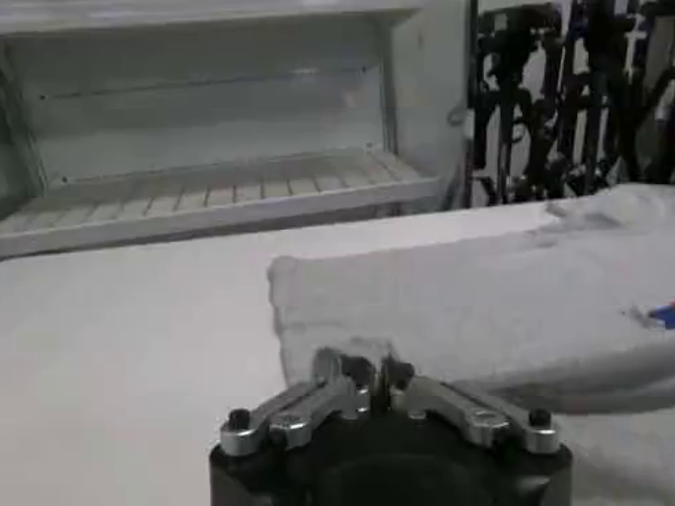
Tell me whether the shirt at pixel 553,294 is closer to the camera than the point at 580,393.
no
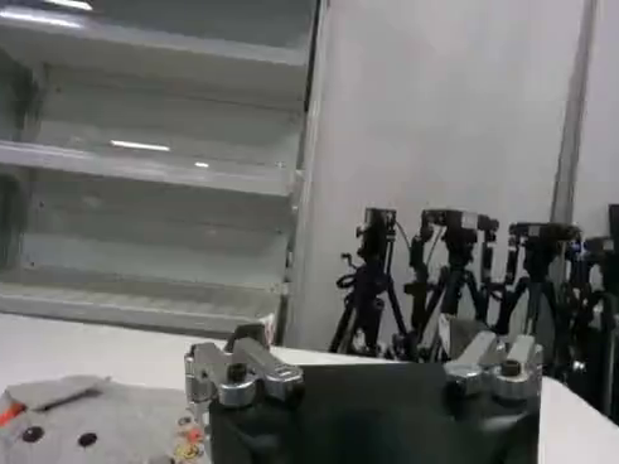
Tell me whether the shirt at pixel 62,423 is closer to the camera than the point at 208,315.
yes
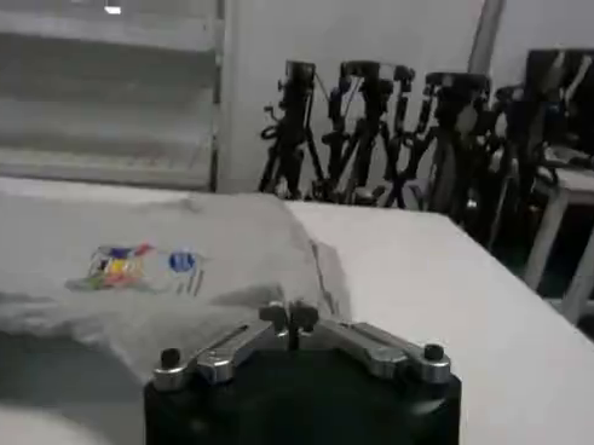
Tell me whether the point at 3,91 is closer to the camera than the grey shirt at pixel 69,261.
no
